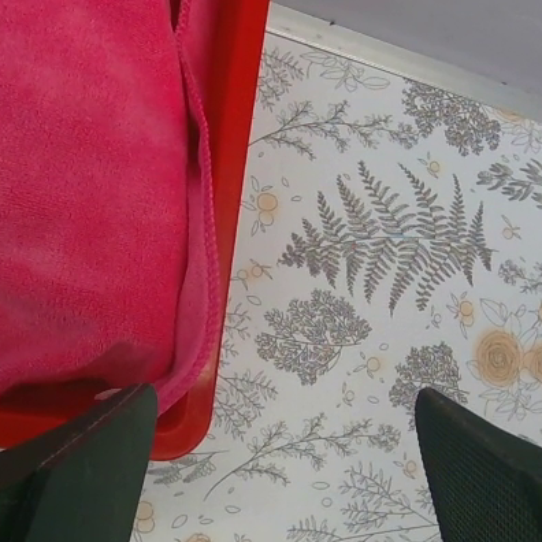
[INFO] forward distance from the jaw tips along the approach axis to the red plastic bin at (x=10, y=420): 1.0 inches
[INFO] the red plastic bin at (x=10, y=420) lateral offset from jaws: Left: 4.2 inches
